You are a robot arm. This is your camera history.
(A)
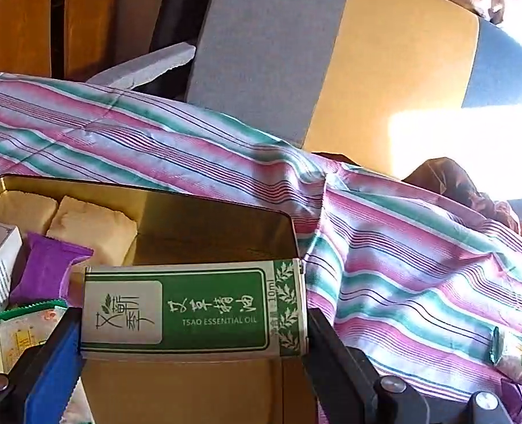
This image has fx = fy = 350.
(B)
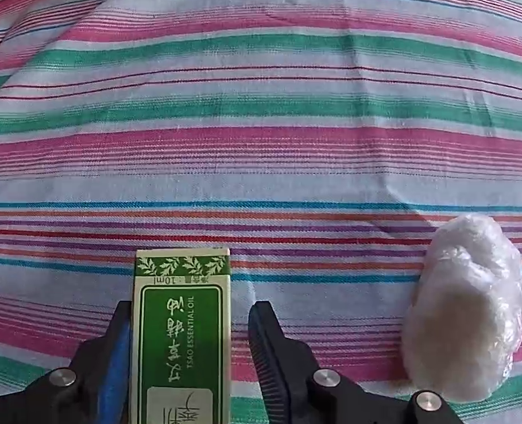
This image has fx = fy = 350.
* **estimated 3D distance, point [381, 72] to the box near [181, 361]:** 167 mm.
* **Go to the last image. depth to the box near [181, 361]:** 97 mm.
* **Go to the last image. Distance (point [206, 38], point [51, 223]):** 133 mm.
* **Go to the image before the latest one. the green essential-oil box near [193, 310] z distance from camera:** 103 mm.
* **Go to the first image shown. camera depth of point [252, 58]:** 922 mm.
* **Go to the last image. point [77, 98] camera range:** 173 mm.
